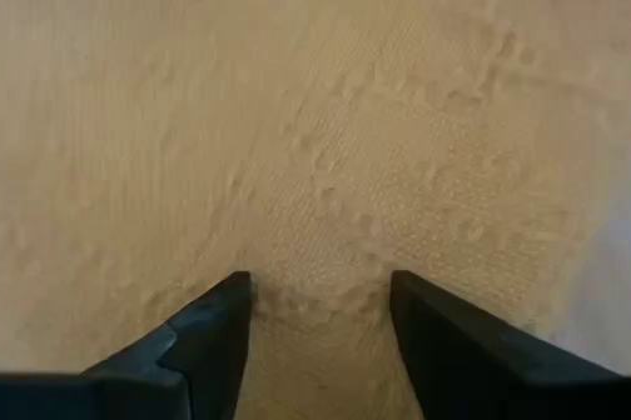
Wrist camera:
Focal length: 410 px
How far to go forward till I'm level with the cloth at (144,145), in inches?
1.0 inches
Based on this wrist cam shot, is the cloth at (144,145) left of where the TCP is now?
yes
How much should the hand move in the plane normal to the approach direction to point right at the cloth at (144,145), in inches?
left: 2.1 inches; up: 1.4 inches
